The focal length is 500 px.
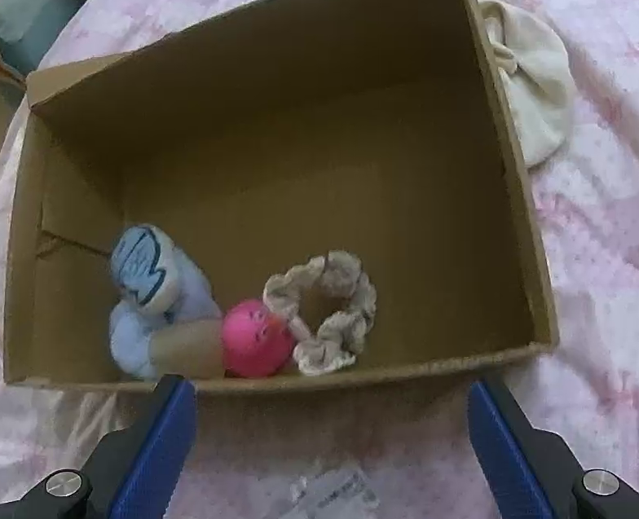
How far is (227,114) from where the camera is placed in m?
0.33

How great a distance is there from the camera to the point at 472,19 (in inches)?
7.45

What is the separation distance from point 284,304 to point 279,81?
14.4 centimetres

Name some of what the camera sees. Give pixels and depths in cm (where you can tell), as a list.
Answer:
- blue plush toy (153, 294): 27.1 cm
- pink ball-like toy (256, 336): 26.0 cm
- plastic packet (328, 510): 21.6 cm
- cream cloth (535, 92): 30.0 cm
- beige scrunchie (328, 310): 26.8 cm
- open cardboard box (522, 216)

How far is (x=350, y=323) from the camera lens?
0.25m

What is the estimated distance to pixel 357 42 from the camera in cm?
25.9

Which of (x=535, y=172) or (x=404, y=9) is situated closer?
(x=404, y=9)

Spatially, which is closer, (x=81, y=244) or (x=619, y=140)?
(x=619, y=140)

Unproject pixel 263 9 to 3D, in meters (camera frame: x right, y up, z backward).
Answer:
(-0.029, 0.126, -0.230)

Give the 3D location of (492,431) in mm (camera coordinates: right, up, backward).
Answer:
(37, -37, -98)

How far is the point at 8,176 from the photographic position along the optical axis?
46.2cm

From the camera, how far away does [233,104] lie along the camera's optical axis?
0.32 m

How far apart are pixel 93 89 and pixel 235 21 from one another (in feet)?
0.35

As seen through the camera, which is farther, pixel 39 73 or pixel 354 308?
pixel 39 73

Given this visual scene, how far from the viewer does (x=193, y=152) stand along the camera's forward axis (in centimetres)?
35.2

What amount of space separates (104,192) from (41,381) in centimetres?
16.2

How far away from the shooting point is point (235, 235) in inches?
12.61

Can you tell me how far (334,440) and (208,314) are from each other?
0.11 meters
